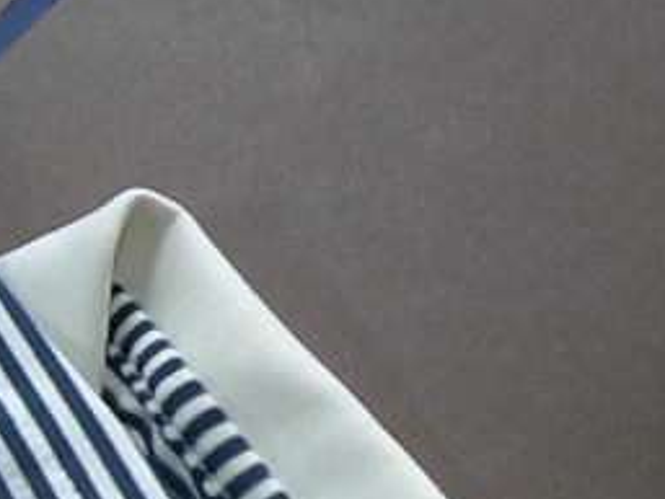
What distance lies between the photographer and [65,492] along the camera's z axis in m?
0.202

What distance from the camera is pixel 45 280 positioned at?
9.03 inches

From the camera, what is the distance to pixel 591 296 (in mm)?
217

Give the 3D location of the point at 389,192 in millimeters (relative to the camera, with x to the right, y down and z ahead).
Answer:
(11, -11, 238)

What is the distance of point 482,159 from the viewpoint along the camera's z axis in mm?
235

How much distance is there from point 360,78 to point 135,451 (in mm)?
93

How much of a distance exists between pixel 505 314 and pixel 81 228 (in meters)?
0.082

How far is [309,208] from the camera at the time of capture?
0.242m

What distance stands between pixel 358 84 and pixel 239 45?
3.1 cm

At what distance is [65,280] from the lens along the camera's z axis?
0.228 meters

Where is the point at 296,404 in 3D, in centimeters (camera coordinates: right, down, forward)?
(-0.6, 2.8, 21.2)

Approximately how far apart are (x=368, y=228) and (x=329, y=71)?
0.039m

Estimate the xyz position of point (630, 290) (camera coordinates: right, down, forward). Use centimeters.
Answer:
(5.4, 0.8, 21.5)

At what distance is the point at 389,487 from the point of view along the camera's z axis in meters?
0.202

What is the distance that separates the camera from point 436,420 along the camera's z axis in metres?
0.215

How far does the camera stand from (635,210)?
222mm

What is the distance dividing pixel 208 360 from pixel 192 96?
69 millimetres

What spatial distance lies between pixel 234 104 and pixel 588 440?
105mm
